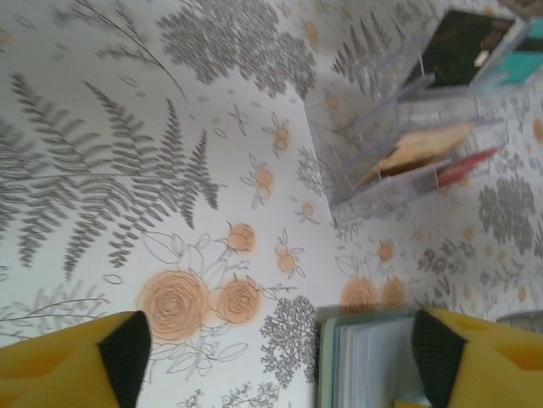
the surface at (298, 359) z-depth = 22.8 centimeters
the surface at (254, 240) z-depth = 21.9 centimeters
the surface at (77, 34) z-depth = 17.5 centimeters
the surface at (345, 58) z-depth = 28.3 centimeters
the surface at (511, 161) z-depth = 43.3 centimeters
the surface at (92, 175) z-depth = 17.2 centimeters
